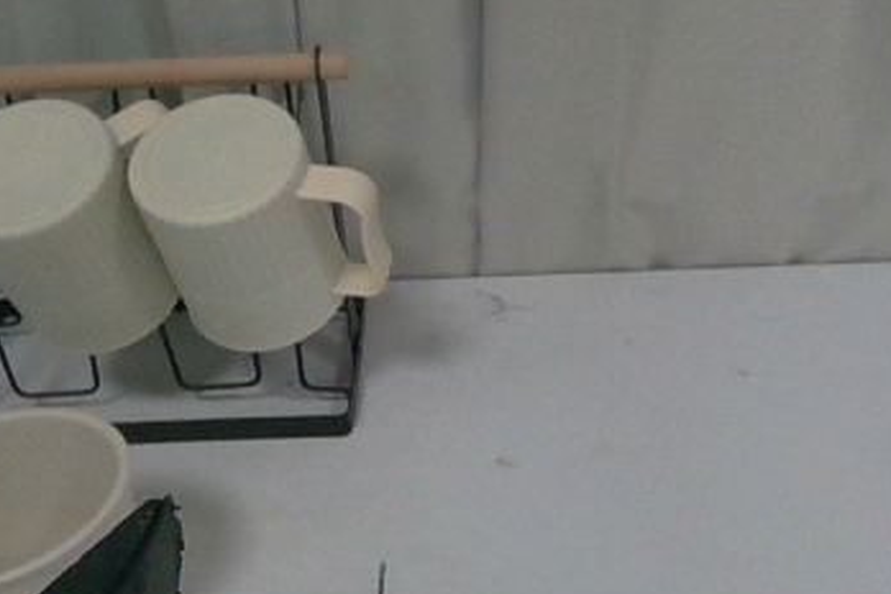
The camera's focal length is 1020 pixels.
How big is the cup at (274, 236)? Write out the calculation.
True span ≈ 11.5 cm
Edges: (208, 99), (319, 327)
Span in the image = √((319 − 208)² + (327 − 99)²) = 254 px
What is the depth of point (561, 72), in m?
0.546
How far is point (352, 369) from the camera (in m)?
0.543
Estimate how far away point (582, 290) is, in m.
0.627
